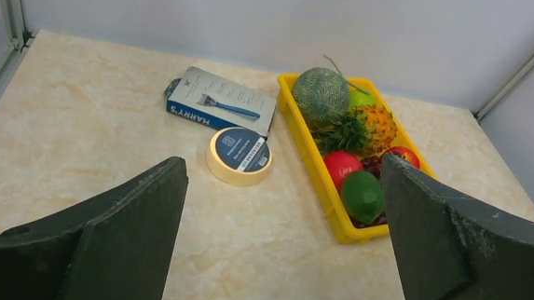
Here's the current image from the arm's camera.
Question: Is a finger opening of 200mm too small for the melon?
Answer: No.

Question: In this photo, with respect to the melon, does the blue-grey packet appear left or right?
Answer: Left.

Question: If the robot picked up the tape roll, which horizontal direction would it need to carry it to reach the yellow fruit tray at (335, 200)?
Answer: Right.

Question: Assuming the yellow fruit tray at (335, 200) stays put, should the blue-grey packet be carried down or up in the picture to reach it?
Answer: Down.

